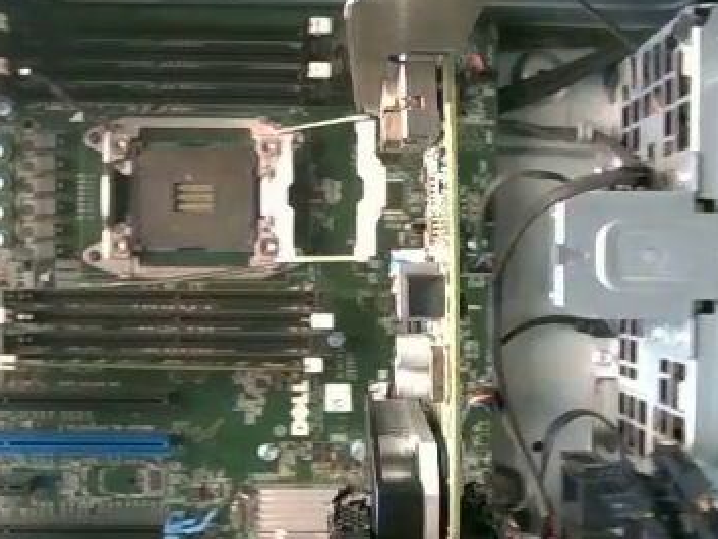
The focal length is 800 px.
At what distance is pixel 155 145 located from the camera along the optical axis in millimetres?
380

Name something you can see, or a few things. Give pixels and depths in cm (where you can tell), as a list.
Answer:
- gpu (434, 322)
- motherboard (133, 302): 37.8 cm

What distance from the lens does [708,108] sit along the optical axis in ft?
0.998

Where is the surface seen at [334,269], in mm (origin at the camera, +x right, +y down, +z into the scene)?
(-11, 0, 381)

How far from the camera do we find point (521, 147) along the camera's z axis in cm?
39.5

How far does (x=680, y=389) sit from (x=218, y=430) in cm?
20.7

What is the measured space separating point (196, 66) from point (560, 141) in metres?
0.180

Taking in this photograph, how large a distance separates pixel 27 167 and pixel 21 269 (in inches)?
1.89

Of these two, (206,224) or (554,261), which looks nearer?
(554,261)

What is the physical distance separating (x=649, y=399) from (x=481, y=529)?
23.3cm

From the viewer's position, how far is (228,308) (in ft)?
1.239

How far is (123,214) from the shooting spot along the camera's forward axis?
0.379m

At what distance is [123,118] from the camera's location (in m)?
0.380

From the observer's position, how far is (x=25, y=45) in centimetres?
37.6

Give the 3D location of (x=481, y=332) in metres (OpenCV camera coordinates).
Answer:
(0.058, 0.030, 0.381)

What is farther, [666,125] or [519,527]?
[519,527]

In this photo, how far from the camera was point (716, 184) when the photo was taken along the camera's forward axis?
30.4 cm

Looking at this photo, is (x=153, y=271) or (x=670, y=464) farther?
(x=153, y=271)
